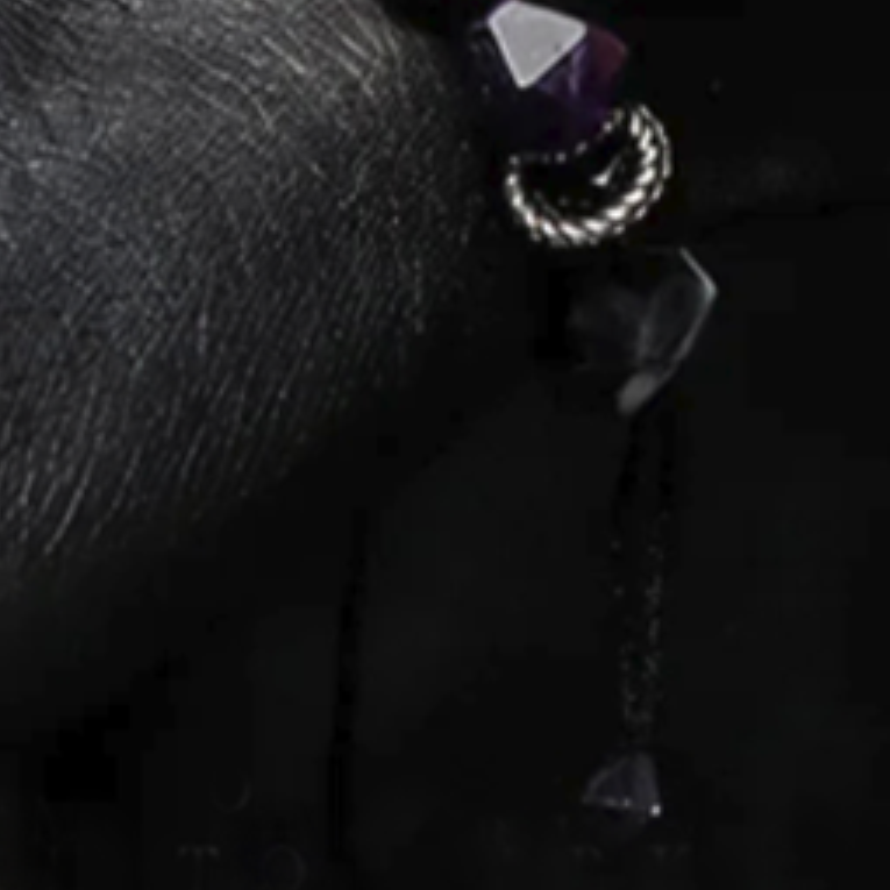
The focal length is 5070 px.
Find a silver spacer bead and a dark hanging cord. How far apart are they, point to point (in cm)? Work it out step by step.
Silver spacer bead: pixel (595, 186), depth ~ 37.9 cm
Dark hanging cord: pixel (640, 619), depth ~ 41.4 cm
Offset across the image ~ 3.8 cm
Depth offset = 41.4 - 37.9 = 3.5 cm
Straight-line distance = sqrt(offset across the image**2 + depth offset**2) = sqrt(3.8**2 + 3.5**2) = 5.2 cm
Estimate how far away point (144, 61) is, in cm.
36.9
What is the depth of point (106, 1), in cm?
37.3
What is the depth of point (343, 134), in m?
0.372
